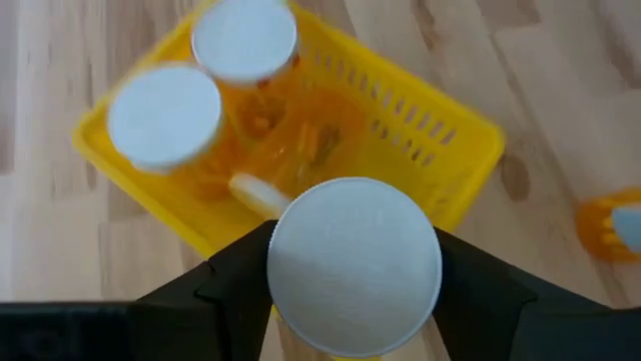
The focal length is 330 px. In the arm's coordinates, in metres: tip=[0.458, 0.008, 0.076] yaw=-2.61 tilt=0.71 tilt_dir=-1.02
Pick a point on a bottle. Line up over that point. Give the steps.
Bottle: at (608, 215)
Going straight down, the gripper lands at: (352, 240)
Gap right in the picture ≈ 0.137 m
Gap up in the picture ≈ 0.022 m
Picture right, in the arm's axes = (cos(yaw), sin(yaw)) = (cos(-2.61), sin(-2.61)) = (-0.862, -0.507)
Picture up, in the arm's axes = (-sin(yaw), cos(yaw)) = (0.507, -0.862)
Move = gap right * picture right + gap up * picture up = 0.137 * (-0.862, -0.507) + 0.022 * (0.507, -0.862) = (-0.107, -0.088) m
Target = tip + move = (0.458, 0.008) + (-0.107, -0.088) = (0.351, -0.080) m
Distance to move = sqrt((-0.107)^2 + (-0.088)^2) = 0.139 m
Lined up already (within 0.02 m)? 0.139 >= 0.02, so no
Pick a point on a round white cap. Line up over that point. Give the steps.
Round white cap: at (355, 254)
Going straight down, the gripper lands at: (352, 240)
Gap right in the picture ≈ -0.001 m
Gap up in the picture ≈ -0.009 m
Picture right, in the arm's axes = (cos(yaw), sin(yaw)) = (cos(-2.61), sin(-2.61)) = (-0.862, -0.507)
Picture up, in the arm's axes = (-sin(yaw), cos(yaw)) = (0.507, -0.862)
Move = gap right * picture right + gap up * picture up = -0.001 * (-0.862, -0.507) + (-0.009) * (0.507, -0.862) = (-0.004, 0.008) m
Target = tip + move = (0.458, 0.008) + (-0.004, 0.008) = (0.454, 0.016) m
Distance to move = sqrt((-0.004)^2 + 0.008^2) = 0.009 m
Lined up already (within 0.02 m)? 0.009 < 0.02, so yes
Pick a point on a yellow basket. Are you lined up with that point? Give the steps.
Yellow basket: at (431, 151)
Going straight down, the gripper lands at: (352, 240)
Gap right in the picture ≈ 0.044 m
Gap up in the picture ≈ 0.052 m
Picture right, in the arm's axes = (cos(yaw), sin(yaw)) = (cos(-2.61), sin(-2.61)) = (-0.862, -0.507)
Picture up, in the arm's axes = (-sin(yaw), cos(yaw)) = (0.507, -0.862)
Move = gap right * picture right + gap up * picture up = 0.044 * (-0.862, -0.507) + 0.052 * (0.507, -0.862) = (-0.012, -0.067) m
Target = tip + move = (0.458, 0.008) + (-0.012, -0.067) = (0.446, -0.059) m
Distance to move = sqrt((-0.012)^2 + (-0.067)^2) = 0.068 m
Lined up (within 0.02 m)? 0.068 >= 0.02, so no
